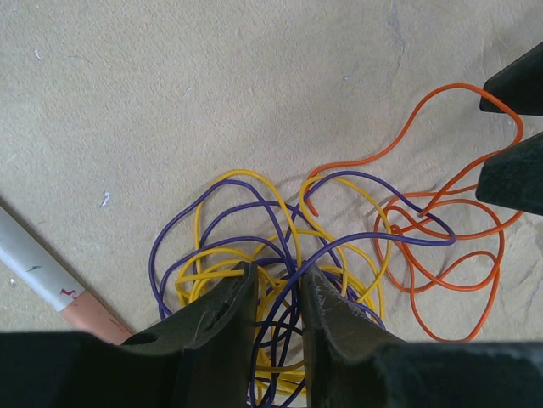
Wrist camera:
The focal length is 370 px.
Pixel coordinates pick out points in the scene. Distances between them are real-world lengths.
How far is pixel <65, 115> located from pixel <367, 118>?
=> 13 centimetres.
Is it pixel <65, 115> or pixel <367, 118> that's closer to the camera?
=> Pixel <65, 115>.
please estimate depth for pixel <392, 74>
=> 17 centimetres.
